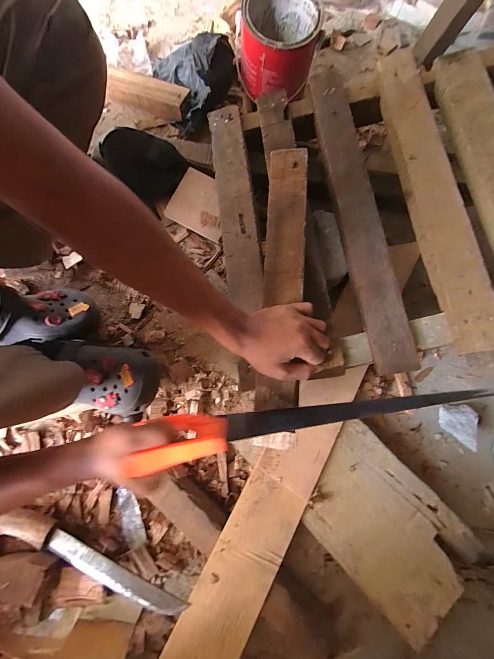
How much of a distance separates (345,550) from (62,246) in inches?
29.91

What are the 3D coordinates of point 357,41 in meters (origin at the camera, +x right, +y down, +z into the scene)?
(0.303, -0.790, 0.720)

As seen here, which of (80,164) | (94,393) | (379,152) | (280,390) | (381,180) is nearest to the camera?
(80,164)

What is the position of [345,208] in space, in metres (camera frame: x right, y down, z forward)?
(0.158, -0.197, 0.431)

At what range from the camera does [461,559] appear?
0.437m

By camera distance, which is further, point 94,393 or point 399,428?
point 399,428

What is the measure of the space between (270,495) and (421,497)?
252 millimetres

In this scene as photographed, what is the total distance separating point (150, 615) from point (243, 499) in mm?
237

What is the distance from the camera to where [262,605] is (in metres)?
0.408

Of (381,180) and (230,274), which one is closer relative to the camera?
(230,274)

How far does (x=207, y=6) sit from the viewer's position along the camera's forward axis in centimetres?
71.6

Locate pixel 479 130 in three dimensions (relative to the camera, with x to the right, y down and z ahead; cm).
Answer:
(35.5, -30.6, 40.3)

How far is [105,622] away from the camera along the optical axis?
43.4cm

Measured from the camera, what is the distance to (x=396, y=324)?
383 mm

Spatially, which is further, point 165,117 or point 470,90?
point 165,117

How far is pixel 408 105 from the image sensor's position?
43.3cm

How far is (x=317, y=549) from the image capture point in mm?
461

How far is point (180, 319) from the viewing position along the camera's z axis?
0.510 m

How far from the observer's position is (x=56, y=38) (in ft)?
0.951

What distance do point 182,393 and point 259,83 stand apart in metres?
0.648

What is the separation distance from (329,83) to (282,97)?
0.091 metres

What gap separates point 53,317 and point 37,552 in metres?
0.375

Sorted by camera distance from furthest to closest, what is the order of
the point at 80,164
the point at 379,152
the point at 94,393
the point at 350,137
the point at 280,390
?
1. the point at 379,152
2. the point at 350,137
3. the point at 94,393
4. the point at 280,390
5. the point at 80,164
